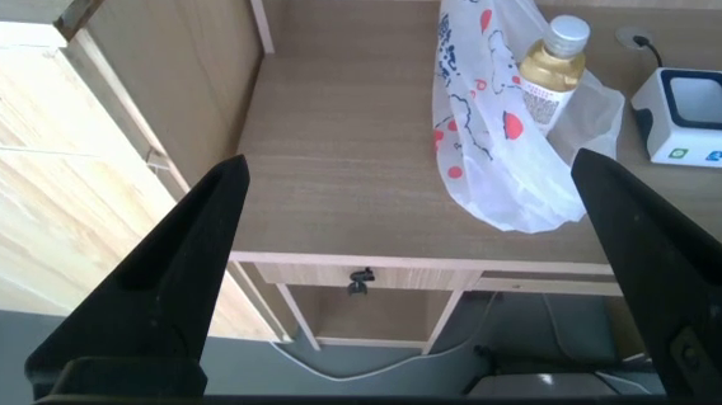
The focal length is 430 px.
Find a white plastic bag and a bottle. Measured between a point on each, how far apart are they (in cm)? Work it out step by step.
White plastic bag: at (504, 165), depth ≈ 45.3 cm
Bottle: at (552, 67), depth ≈ 43.2 cm
Difference across the image ≈ 10.8 cm
Depth difference = 45.3 - 43.2 = 2.1 cm
Straight-line distance = sqrt(difference across the image^2 + depth difference^2) = sqrt(10.8^2 + 2.1^2) = 11.0 cm
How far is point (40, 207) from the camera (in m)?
0.523
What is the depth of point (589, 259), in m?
0.471
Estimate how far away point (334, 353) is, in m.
1.089
